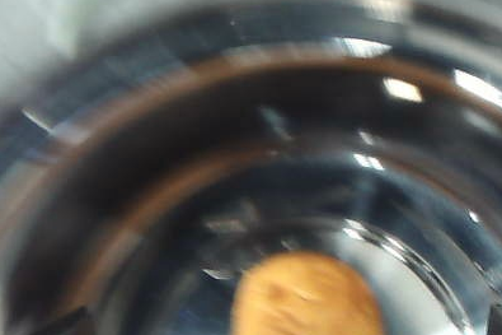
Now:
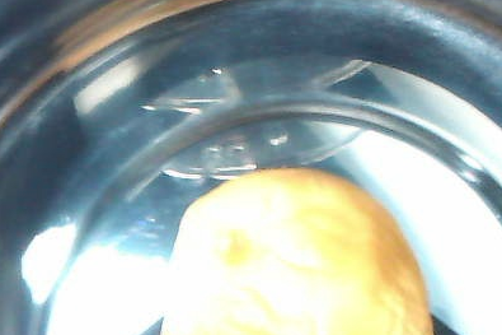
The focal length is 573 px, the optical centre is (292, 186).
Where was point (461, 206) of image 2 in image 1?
[405, 275]
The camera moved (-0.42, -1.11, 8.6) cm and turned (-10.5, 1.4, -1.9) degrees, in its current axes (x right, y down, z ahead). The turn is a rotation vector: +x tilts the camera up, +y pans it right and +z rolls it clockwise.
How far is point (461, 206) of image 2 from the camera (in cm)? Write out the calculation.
Same point in image 1: (405, 275)
Lens distortion: small
Without the rotation = (405, 275) rotated by (10.5, -1.4, 1.9) degrees = (388, 173)
Parallax in x = 388 - 461 = -73 px
Pixels from centre = 388 - 292 = 96 px
Depth = (focal length * move right - pixels from centre * move ahead) / parallax = (573 * (-0.42) - 96 * 8.6) / (-73) = (-240.66 - 825.6) / (-73) = -1066.26 / (-73) = 14.6 cm
